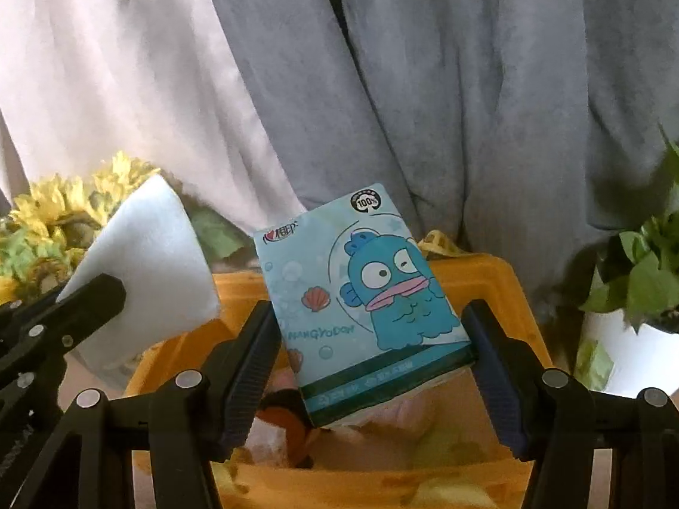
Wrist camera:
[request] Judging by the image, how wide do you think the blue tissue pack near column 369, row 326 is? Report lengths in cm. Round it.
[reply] approx. 5 cm
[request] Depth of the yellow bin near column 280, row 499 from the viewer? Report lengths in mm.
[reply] approx. 146 mm
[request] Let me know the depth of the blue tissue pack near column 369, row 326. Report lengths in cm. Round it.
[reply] approx. 10 cm
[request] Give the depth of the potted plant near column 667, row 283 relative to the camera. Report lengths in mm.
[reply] approx. 162 mm
